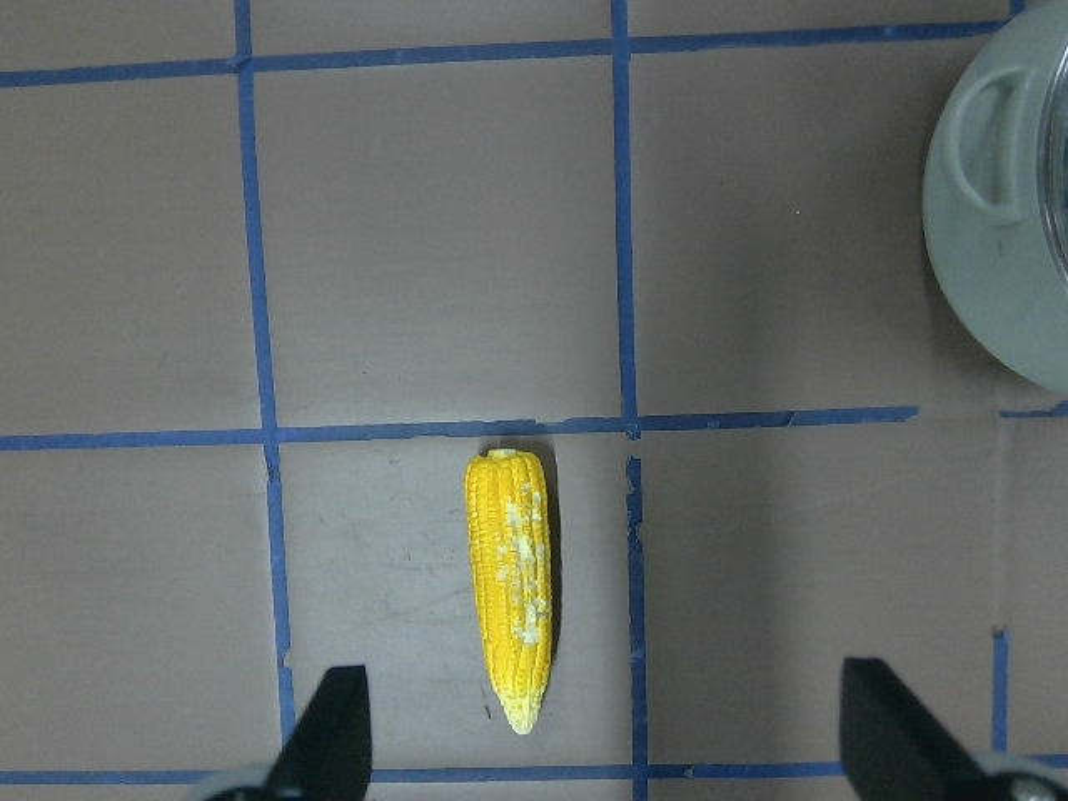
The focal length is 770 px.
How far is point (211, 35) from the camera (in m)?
0.49
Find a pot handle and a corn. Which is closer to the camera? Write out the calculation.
Pot handle: at (1010, 79), depth ≈ 36.8 cm
Corn: at (506, 493), depth ≈ 47.0 cm
Compare the depths: 36.8 < 47.0
Closer to the camera: pot handle
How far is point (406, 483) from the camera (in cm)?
51.8
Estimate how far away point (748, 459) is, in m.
0.51
